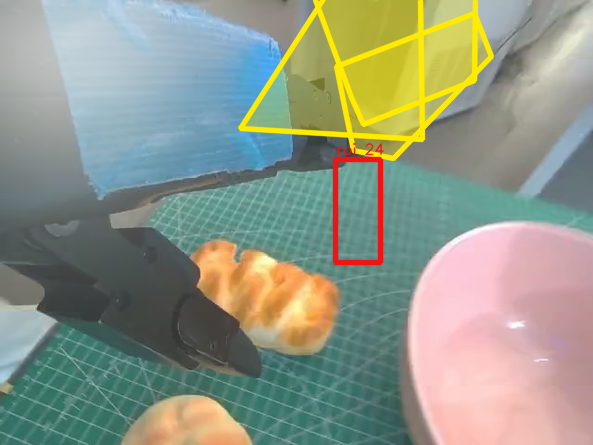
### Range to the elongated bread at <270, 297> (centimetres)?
The camera is 24.3 centimetres from the elongated bread at <270, 297>.

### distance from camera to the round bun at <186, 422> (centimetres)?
Roughly 18.6 centimetres.

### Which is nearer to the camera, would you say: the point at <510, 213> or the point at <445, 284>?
Going with the point at <445, 284>.

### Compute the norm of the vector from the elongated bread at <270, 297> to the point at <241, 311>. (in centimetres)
Straight line: 2.1 centimetres.

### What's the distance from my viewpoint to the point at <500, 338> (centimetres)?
About 26.0 centimetres from the camera.

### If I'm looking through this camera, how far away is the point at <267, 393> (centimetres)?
23.6 centimetres.

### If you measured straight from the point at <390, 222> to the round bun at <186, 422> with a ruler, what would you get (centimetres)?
Just about 24.0 centimetres.

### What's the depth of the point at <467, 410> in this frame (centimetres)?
22.9 centimetres from the camera.

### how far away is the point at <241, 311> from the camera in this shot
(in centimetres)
It's roughly 23.6 centimetres from the lens.

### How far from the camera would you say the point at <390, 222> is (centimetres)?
I'd say 34.5 centimetres.

